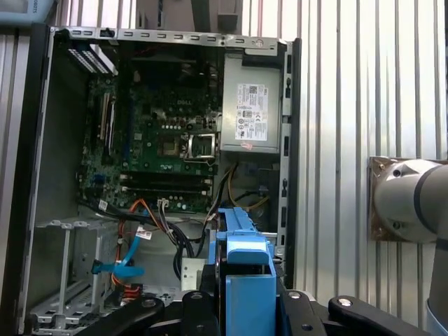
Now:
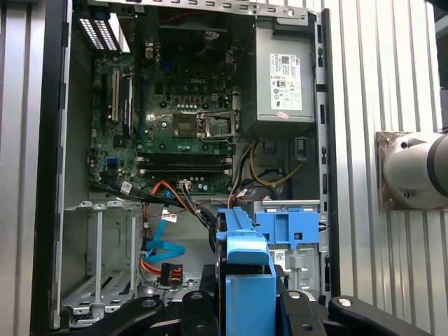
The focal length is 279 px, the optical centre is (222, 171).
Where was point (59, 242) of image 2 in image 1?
[28, 256]
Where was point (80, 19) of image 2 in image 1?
[69, 50]
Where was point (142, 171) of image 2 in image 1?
[124, 188]
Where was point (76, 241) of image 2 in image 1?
[59, 250]
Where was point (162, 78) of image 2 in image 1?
[150, 99]
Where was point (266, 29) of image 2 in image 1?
[235, 59]
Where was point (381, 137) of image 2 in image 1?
[374, 163]
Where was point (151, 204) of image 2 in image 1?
[127, 221]
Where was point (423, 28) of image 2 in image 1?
[431, 46]
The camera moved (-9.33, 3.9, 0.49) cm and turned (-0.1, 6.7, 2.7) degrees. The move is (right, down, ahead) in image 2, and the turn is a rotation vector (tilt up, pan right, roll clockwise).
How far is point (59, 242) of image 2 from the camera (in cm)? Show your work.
Same point in image 1: (28, 256)
Lens distortion: small
With the camera's turn undone = (28, 256) rotated by (0.1, -6.7, -2.7) degrees = (-20, 274)
Disparity in x = -20 - 59 = -79 px
Pixels from centre = -20 - 222 = -242 px
Depth = (focal length × move right - pixels from centre × move ahead) / disparity = (279 × (-9.33) - (-242) × 0.49) / (-79) = (-2603.07 - (-118.58)) / (-79) = -2484.49 / (-79) = 31.4 cm
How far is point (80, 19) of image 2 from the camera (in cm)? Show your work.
Same point in image 1: (69, 50)
Lens distortion: small
With the camera's turn undone = (69, 50) rotated by (0.1, -6.7, -2.7) degrees = (17, 49)
Disparity in x = 17 - 80 = -63 px
Pixels from centre = 17 - 222 = -205 px
Depth = (focal length × move right - pixels from centre × move ahead) / disparity = (279 × (-9.33) - (-205) × 0.49) / (-63) = (-2603.07 - (-100.45)) / (-63) = -2502.62 / (-63) = 39.7 cm
